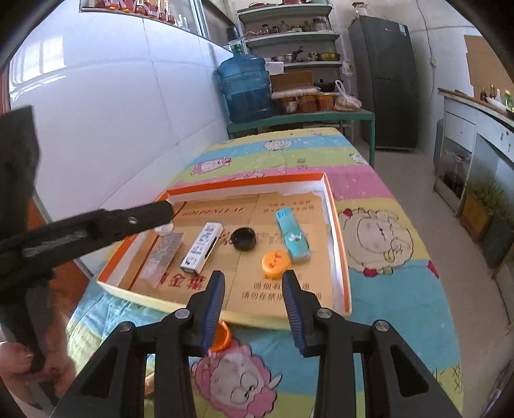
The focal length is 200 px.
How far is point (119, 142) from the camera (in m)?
0.328
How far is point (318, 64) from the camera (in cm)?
142.0
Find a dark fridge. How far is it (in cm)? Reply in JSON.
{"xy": [393, 118], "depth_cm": 139.8}
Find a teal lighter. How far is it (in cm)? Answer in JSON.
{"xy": [295, 240], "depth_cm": 21.7}
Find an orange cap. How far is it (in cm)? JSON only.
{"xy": [275, 261], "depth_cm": 20.0}
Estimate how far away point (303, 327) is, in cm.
7.3
